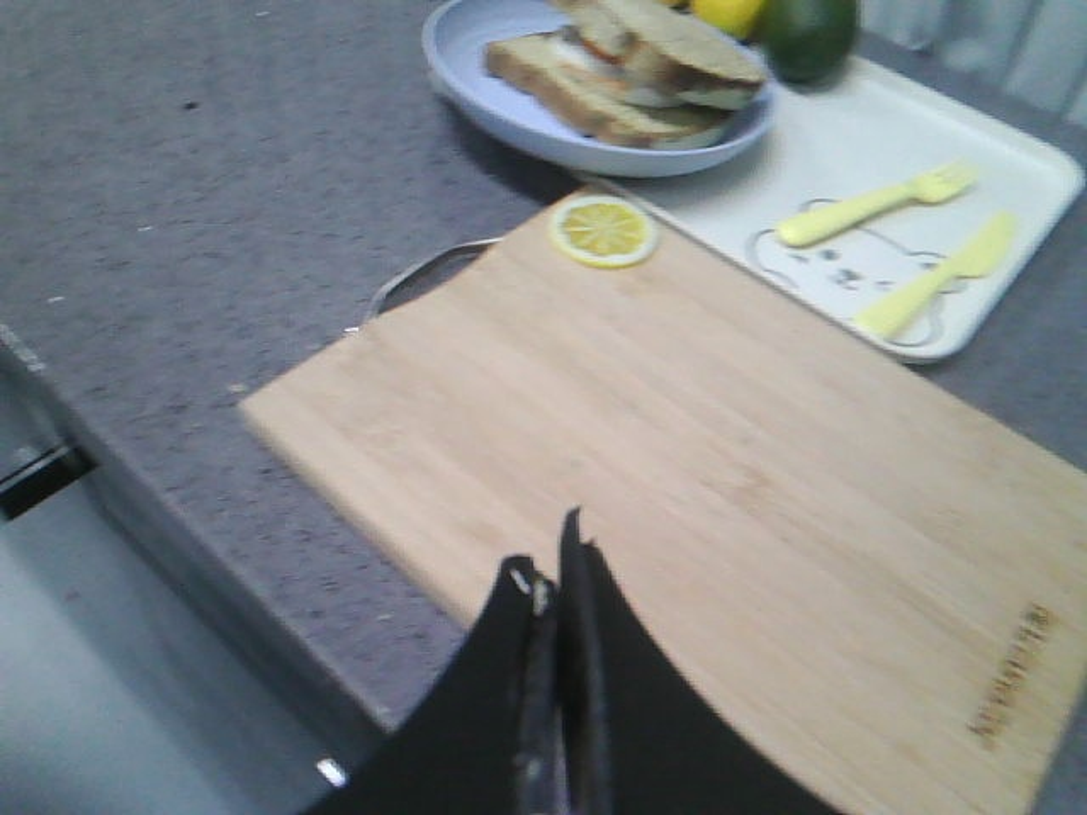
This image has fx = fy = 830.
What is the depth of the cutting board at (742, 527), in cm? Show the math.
Real size ≈ 32.0 cm
Opposite edges: (381, 317), (1068, 718)
Size in pixels = √((1068 − 381)² + (718 − 317)²) = 795 px
Depth = focal length × real size ÷ size in pixels = 830 × 32.0 ÷ 795 = 33.4 cm
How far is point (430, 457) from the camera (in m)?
0.35
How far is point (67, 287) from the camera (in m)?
0.41
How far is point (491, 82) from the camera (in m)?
0.54
